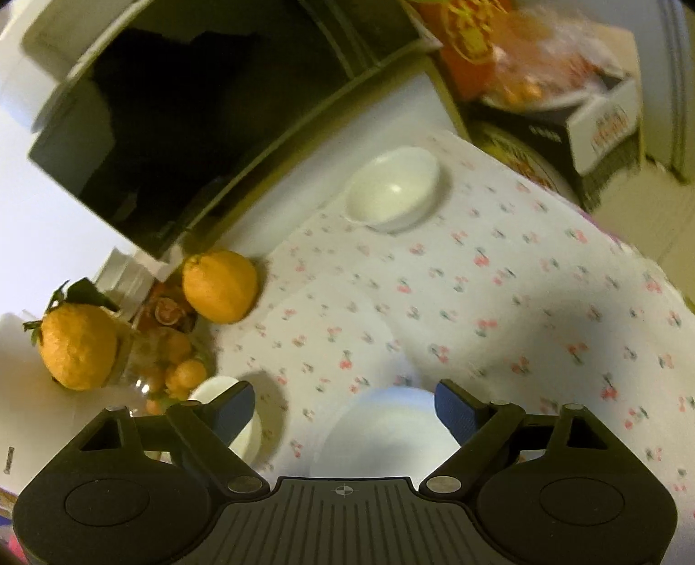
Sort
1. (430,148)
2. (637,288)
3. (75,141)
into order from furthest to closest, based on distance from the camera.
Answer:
(430,148) > (75,141) > (637,288)

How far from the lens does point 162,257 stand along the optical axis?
39.0 centimetres

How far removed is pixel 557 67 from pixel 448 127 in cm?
23.1

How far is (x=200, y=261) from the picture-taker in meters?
0.385

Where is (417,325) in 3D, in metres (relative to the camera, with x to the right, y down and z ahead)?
(0.058, 0.036, 0.280)

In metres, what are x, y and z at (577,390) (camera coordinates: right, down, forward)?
(0.152, 0.068, 0.178)

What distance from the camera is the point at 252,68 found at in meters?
0.303

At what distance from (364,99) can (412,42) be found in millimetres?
105

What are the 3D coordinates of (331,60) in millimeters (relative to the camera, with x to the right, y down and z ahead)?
(-18, -251, 325)

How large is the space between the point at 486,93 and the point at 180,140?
547mm

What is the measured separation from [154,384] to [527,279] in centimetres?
41.7

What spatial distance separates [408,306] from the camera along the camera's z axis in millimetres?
295

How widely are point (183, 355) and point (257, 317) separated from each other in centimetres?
10.7

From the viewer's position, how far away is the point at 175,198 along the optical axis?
1.173 ft

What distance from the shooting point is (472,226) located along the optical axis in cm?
30.2

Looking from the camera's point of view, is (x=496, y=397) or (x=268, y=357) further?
(x=268, y=357)

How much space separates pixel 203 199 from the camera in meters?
0.373

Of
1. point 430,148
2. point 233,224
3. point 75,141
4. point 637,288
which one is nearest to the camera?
point 637,288

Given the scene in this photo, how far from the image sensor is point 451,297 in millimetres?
276

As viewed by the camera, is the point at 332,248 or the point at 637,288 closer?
the point at 637,288

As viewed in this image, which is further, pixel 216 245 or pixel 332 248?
pixel 216 245

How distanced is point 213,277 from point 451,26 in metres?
0.568

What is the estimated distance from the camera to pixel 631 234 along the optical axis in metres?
0.473
